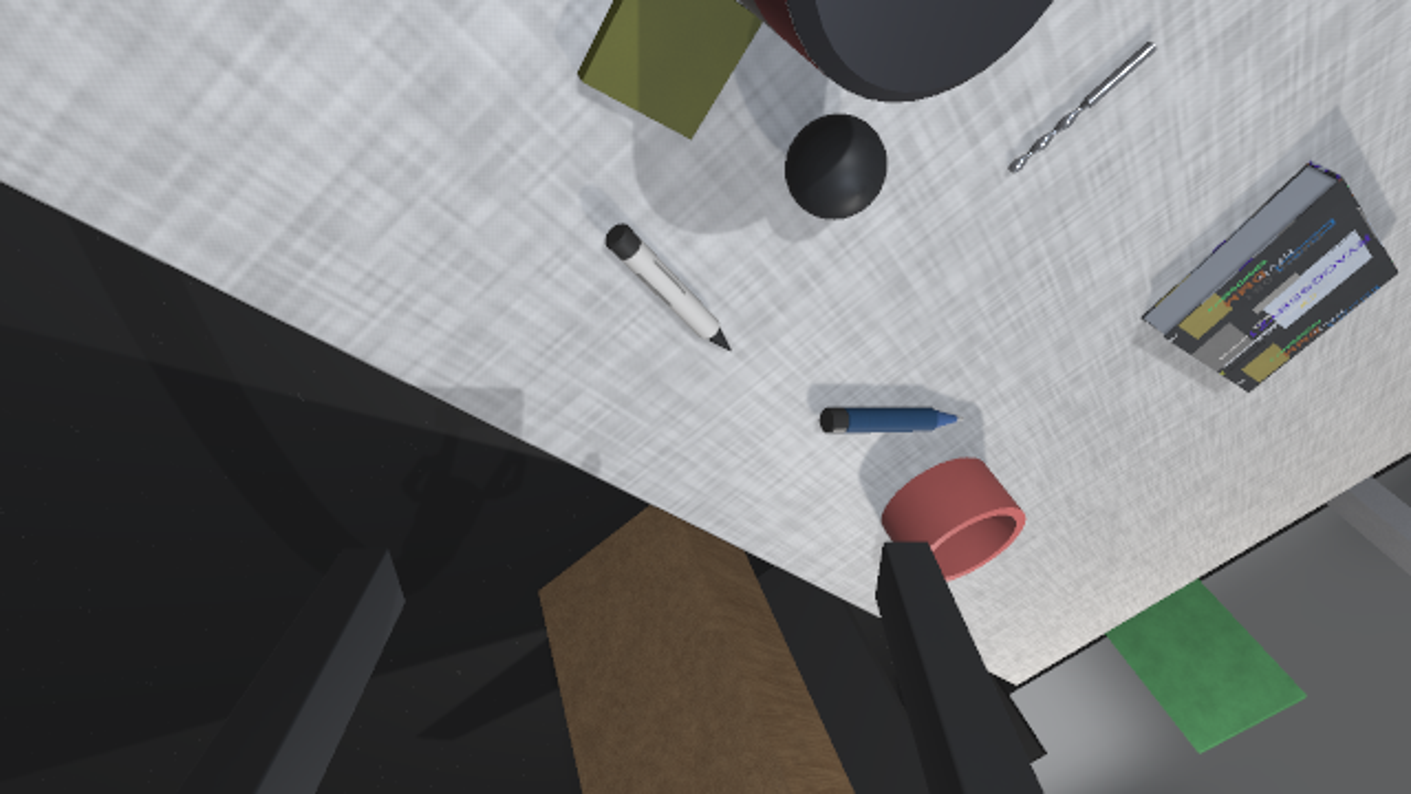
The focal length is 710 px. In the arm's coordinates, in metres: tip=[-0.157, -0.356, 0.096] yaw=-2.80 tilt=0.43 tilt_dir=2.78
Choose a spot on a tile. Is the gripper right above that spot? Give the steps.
Tile: at (669, 56)
Spot straight below the gripper: (465, 52)
Offset right in the image ≈ 0.064 m
Offset up in the image ≈ -0.007 m
Image right, in the arm's axes = (cos(yaw), sin(yaw)) = (cos(-2.80), sin(-2.80)) = (-0.942, -0.335)
Image up, in the arm's axes = (-sin(yaw), cos(yaw)) = (0.335, -0.942)
Move = offset right * image right + offset up * image up = 0.064 * (-0.942, -0.335) + (-0.007) * (0.335, -0.942) = (-0.063, -0.015) m
New position = tip + move = (-0.157, -0.356) + (-0.063, -0.015) = (-0.220, -0.371) m
Length of the move = sqrt((-0.063)^2 + (-0.015)^2) = 0.065 m
Lined up (within 0.02 m)? 0.065 >= 0.02, so no
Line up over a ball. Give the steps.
Ball: at (836, 166)
Spot straight below the gripper: (465, 52)
Offset right in the image ≈ 0.118 m
Offset up in the image ≈ -0.044 m
Image right, in the arm's axes = (cos(yaw), sin(yaw)) = (cos(-2.80), sin(-2.80)) = (-0.942, -0.335)
Image up, in the arm's axes = (-sin(yaw), cos(yaw)) = (0.335, -0.942)
Move = offset right * image right + offset up * image up = 0.118 * (-0.942, -0.335) + (-0.044) * (0.335, -0.942) = (-0.126, 0.002) m
New position = tip + move = (-0.157, -0.356) + (-0.126, 0.002) = (-0.283, -0.354) m
Length of the move = sqrt((-0.126)^2 + 0.002^2) = 0.126 m
Already lined up (within 0.02 m)? 0.126 >= 0.02, so no
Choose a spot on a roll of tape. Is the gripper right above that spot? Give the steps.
Roll of tape: at (953, 508)
Spot straight below the gripper: (465, 52)
Offset right in the image ≈ 0.246 m
Offset up in the image ≈ -0.328 m
Image right, in the arm's axes = (cos(yaw), sin(yaw)) = (cos(-2.80), sin(-2.80)) = (-0.942, -0.335)
Image up, in the arm's axes = (-sin(yaw), cos(yaw)) = (0.335, -0.942)
Move = offset right * image right + offset up * image up = 0.246 * (-0.942, -0.335) + (-0.328) * (0.335, -0.942) = (-0.342, 0.227) m
New position = tip + move = (-0.157, -0.356) + (-0.342, 0.227) = (-0.499, -0.129) m
Length of the move = sqrt((-0.342)^2 + 0.227^2) = 0.410 m
Lined up (within 0.02 m)? 0.410 >= 0.02, so no
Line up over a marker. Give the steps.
Marker: at (664, 283)
Spot straight below the gripper: (465, 52)
Offset right in the image ≈ 0.057 m
Offset up in the image ≈ -0.098 m
Image right, in the arm's axes = (cos(yaw), sin(yaw)) = (cos(-2.80), sin(-2.80)) = (-0.942, -0.335)
Image up, in the arm's axes = (-sin(yaw), cos(yaw)) = (0.335, -0.942)
Move = offset right * image right + offset up * image up = 0.057 * (-0.942, -0.335) + (-0.098) * (0.335, -0.942) = (-0.087, 0.073) m
New position = tip + move = (-0.157, -0.356) + (-0.087, 0.073) = (-0.244, -0.283) m
Length of the move = sqrt((-0.087)^2 + 0.073^2) = 0.114 m
Already lined up (within 0.02 m)? 0.114 >= 0.02, so no
